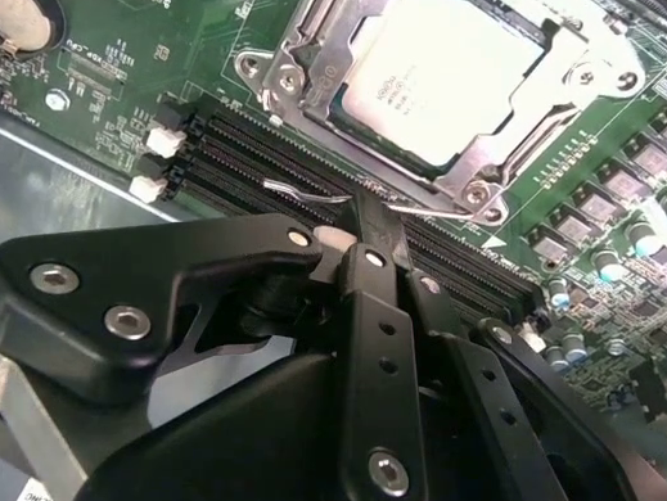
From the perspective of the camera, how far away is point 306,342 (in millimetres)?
108

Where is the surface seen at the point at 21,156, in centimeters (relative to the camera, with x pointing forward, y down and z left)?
(17.4, -3.3, 10.8)

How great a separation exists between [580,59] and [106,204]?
15.7 cm

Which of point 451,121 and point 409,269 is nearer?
point 409,269

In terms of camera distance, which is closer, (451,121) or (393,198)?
(451,121)

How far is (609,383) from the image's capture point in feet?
0.734

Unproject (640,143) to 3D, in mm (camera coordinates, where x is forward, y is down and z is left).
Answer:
(152, -32, -93)

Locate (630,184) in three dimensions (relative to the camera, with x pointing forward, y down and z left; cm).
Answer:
(15.6, -2.1, -9.2)

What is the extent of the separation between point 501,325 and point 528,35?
0.078 meters

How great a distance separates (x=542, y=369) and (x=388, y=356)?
46 millimetres

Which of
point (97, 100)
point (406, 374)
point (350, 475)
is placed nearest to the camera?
point (350, 475)

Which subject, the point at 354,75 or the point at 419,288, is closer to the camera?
the point at 419,288

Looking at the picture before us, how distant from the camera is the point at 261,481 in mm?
62

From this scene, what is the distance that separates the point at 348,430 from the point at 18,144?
16.8 centimetres

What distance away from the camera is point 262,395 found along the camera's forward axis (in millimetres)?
75

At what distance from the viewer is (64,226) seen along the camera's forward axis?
0.166 m

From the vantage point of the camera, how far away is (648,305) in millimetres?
193

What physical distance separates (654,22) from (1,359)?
0.538 ft

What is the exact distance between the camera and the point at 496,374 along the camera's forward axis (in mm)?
95

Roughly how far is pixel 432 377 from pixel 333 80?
9.1cm

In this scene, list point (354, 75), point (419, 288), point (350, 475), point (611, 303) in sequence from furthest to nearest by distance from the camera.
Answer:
point (611, 303)
point (354, 75)
point (419, 288)
point (350, 475)

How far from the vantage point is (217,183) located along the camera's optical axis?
0.181 m

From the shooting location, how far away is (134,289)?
75 millimetres
